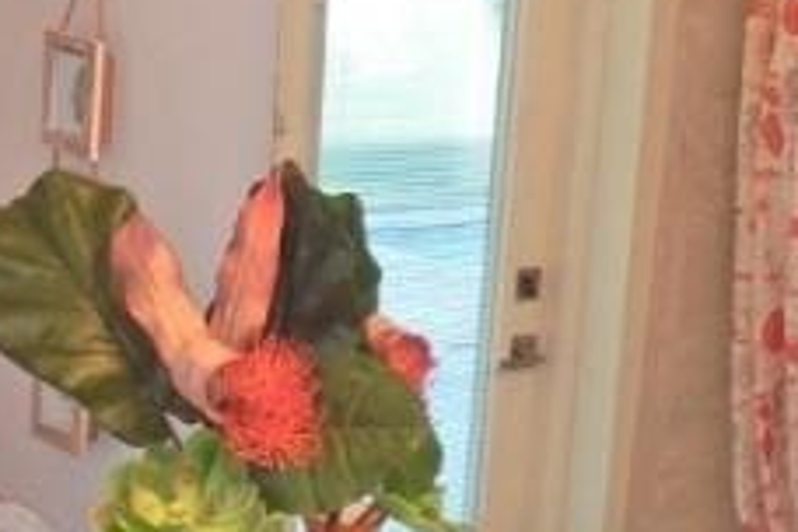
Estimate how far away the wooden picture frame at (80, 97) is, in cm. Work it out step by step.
Endpoints: (77, 35), (74, 161)
Real size ≈ 14.3 cm
Size in pixels = √((77 - 74)² + (161 - 35)²) = 126 px
Focal length ≈ 2010 px
Distance from the camera = focal length · real size / size in pixels = 2010 · 14.3 / 126 = 228.1 cm
